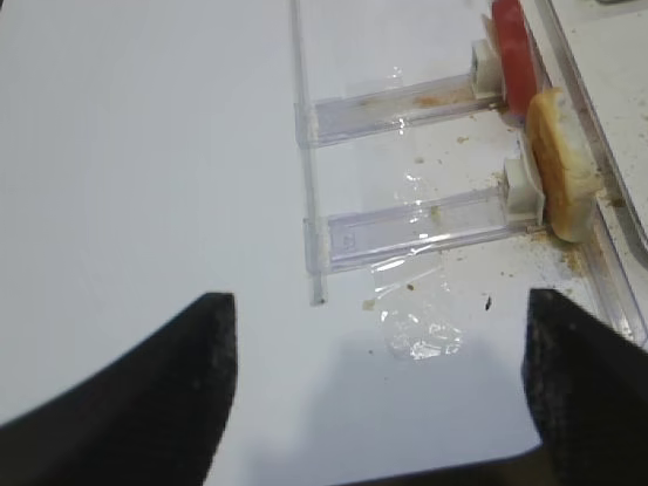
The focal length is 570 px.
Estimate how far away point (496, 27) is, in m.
0.366
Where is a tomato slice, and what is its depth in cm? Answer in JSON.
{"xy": [509, 20], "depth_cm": 36.3}
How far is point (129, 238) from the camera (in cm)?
40.8
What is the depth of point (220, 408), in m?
0.096
